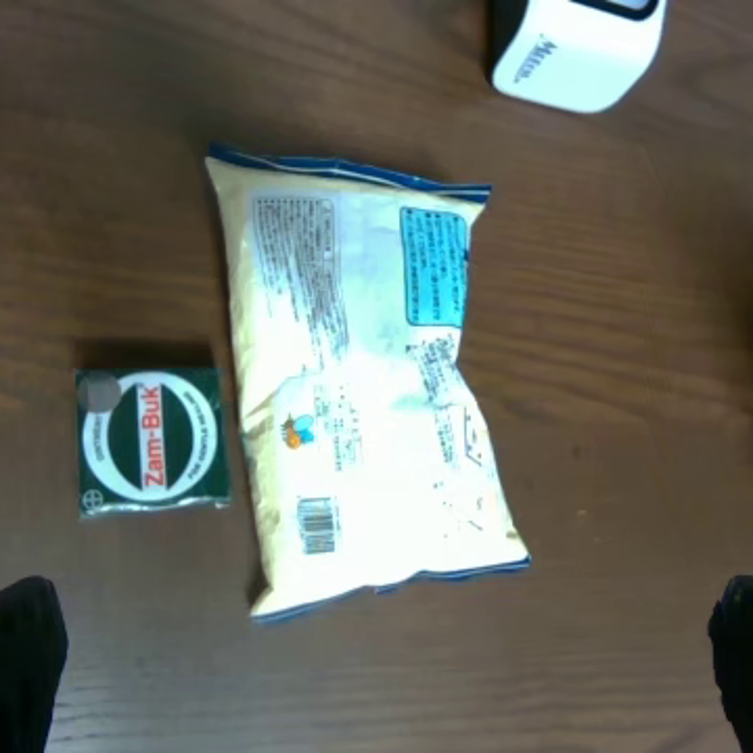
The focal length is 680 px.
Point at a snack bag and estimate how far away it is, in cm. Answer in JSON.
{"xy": [383, 513], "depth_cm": 30.5}
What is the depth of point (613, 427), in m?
0.408
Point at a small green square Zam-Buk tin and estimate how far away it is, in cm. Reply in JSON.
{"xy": [151, 411], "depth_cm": 29.5}
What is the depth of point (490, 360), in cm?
38.6
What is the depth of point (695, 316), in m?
0.445
